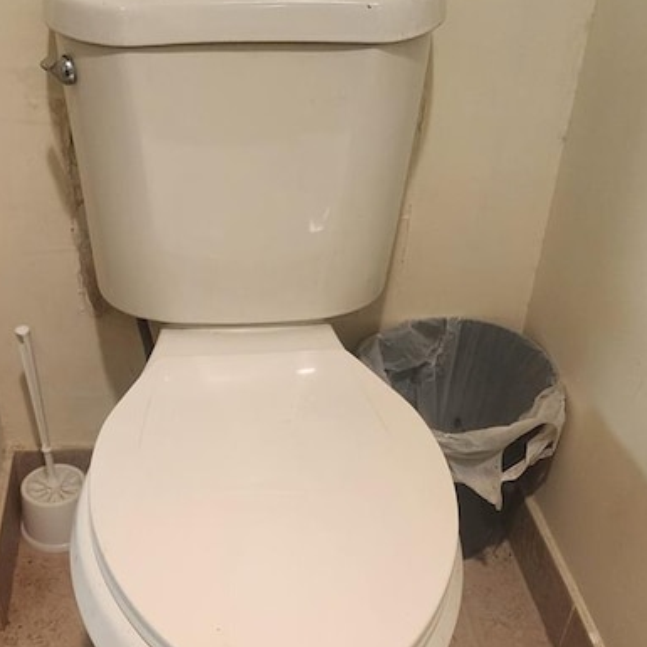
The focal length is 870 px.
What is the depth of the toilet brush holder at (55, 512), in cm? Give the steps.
Opposite edges: (53, 462), (53, 552)
Physical span ≈ 14.2 cm
Span in pixels = 552 − 462 = 90 px
Depth = focal length × physical span / span in pixels = 870 × 14.2 / 90 = 137.3 cm
